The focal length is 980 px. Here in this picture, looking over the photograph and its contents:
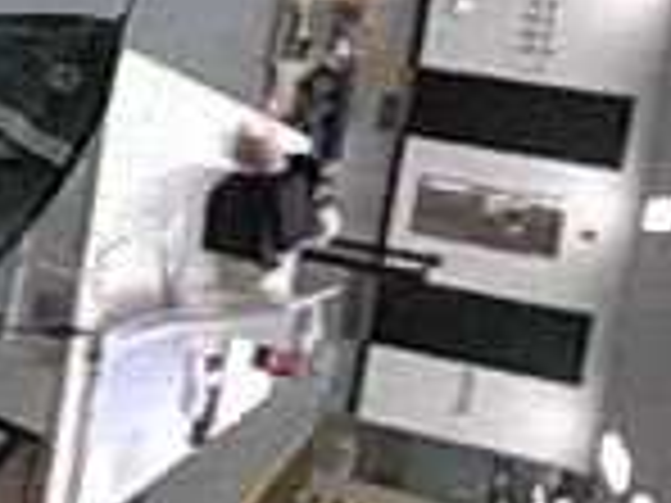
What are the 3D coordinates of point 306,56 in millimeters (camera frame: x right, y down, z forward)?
(-161, -1011, 5026)

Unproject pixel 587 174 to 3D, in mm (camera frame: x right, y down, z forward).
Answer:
(2321, -734, 9331)

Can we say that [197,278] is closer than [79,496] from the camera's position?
No

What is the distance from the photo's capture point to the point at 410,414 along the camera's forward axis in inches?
379.35

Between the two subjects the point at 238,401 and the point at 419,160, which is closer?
the point at 238,401

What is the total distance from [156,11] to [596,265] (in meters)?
6.986

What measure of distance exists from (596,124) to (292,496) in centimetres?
442.9

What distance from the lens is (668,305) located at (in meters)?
7.732

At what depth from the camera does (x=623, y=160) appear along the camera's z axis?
928.9 cm

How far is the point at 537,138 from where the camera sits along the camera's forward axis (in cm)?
937.0

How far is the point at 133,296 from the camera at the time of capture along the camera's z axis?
1258 mm

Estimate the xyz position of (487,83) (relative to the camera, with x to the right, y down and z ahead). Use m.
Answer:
(1.420, -1.606, 9.382)

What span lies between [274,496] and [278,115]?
332.9 cm

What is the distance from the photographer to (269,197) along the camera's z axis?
1.522 metres

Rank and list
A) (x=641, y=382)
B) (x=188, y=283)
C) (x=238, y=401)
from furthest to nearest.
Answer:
1. (x=641, y=382)
2. (x=238, y=401)
3. (x=188, y=283)

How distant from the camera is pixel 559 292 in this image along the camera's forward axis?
30.922 ft

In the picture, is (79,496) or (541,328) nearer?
(79,496)

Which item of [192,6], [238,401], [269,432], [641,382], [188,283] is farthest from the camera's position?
[641,382]

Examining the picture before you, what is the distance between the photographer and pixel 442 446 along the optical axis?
31.470 feet

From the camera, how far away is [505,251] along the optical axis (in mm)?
9467

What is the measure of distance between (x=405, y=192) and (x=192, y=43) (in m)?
6.159

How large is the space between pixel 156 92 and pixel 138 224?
0.168 m

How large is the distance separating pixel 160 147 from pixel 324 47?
415.2cm
